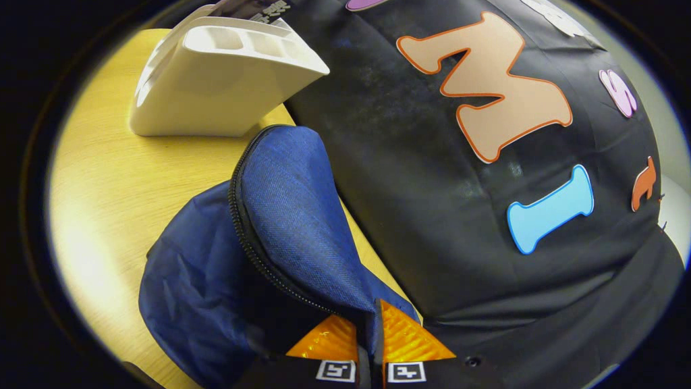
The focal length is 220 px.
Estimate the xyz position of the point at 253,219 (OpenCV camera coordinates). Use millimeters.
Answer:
(-46, 13, 99)

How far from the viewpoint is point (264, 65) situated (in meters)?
0.183

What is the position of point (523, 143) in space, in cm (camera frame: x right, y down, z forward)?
(36.4, -13.3, 32.7)

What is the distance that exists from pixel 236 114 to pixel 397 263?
519mm

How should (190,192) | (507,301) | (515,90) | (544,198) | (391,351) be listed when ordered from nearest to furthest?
1. (391,351)
2. (190,192)
3. (515,90)
4. (544,198)
5. (507,301)

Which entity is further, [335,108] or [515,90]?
[335,108]

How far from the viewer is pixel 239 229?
0.333 feet

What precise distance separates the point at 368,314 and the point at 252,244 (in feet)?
0.236

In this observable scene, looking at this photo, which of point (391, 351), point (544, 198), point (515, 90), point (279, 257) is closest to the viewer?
point (391, 351)

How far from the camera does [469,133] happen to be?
377 millimetres

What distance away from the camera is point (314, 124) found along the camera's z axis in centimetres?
53.2

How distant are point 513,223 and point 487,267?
148 millimetres

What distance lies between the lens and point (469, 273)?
1.486ft

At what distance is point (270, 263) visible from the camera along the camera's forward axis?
0.095 metres

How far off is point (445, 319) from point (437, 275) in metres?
0.210

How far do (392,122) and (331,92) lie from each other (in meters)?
0.182

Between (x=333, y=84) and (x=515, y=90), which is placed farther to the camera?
(x=333, y=84)

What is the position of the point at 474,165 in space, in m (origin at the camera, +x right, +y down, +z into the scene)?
(0.268, -0.076, 0.393)

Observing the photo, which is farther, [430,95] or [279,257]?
[430,95]

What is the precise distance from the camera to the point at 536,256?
36.9 cm

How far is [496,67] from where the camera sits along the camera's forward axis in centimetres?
28.6

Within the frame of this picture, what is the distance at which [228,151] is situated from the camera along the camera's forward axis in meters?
0.288

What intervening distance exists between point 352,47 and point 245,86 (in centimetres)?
36.4
